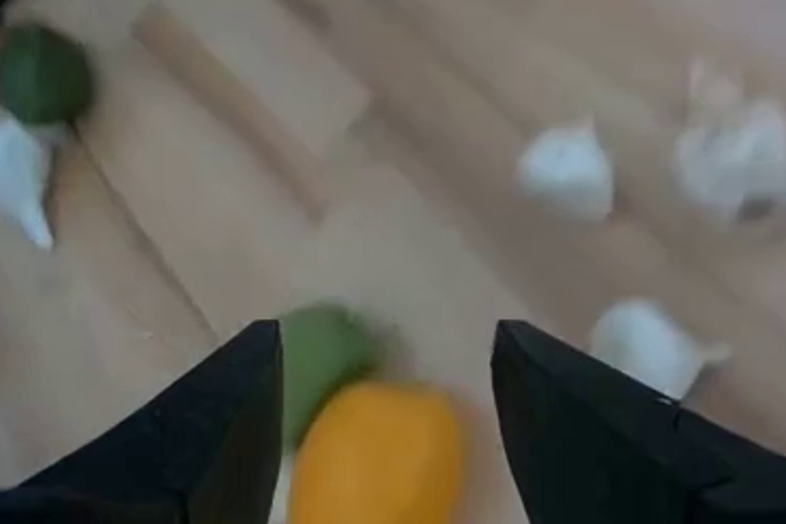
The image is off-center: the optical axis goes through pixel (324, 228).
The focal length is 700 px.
Prompt: What would the coordinates of the small whitish bulb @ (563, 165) be in the camera's reference frame (x right, y up, z backward), in mm?
Response: 81, 23, -241

